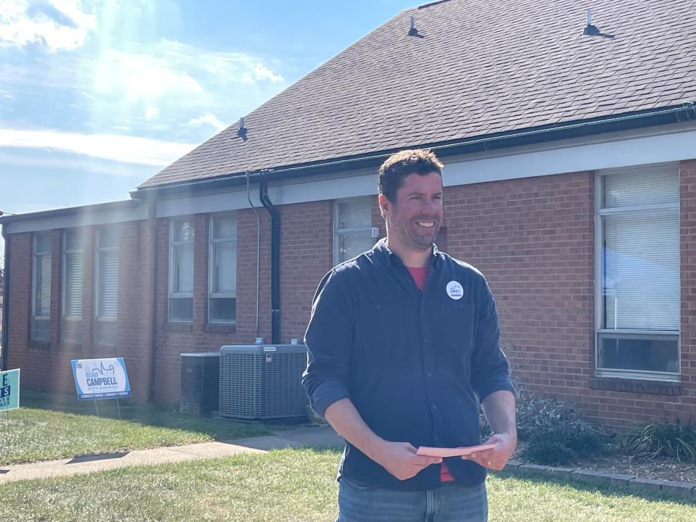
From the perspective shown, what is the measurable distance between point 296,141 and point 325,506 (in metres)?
9.07

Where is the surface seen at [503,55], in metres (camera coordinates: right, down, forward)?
(2.42, -3.19, 14.12)

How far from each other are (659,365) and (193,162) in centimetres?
995

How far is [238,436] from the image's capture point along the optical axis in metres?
11.2

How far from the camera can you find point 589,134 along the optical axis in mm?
10297

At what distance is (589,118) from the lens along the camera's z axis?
10305 millimetres

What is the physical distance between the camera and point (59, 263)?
19.4m

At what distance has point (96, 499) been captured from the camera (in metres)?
7.34

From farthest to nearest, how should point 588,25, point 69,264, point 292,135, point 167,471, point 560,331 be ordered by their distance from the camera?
point 69,264 → point 292,135 → point 588,25 → point 560,331 → point 167,471

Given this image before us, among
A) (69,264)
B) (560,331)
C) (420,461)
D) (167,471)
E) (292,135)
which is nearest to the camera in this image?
(420,461)

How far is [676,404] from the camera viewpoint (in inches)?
376

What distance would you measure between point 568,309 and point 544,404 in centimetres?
118

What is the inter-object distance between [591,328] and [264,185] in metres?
5.98

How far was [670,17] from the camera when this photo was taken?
1216 cm

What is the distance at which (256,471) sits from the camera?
8.52 meters

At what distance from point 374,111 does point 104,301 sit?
7.31 meters

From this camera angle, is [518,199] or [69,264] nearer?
[518,199]

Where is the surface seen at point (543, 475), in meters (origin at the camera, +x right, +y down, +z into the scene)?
(1.76, 1.93, 8.16)

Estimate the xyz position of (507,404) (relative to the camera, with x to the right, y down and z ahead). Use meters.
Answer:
(0.56, 0.50, 3.17)

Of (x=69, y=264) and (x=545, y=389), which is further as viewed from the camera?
(x=69, y=264)

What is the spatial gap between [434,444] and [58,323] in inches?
694

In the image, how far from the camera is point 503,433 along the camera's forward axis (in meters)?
3.04

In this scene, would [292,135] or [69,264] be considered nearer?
[292,135]
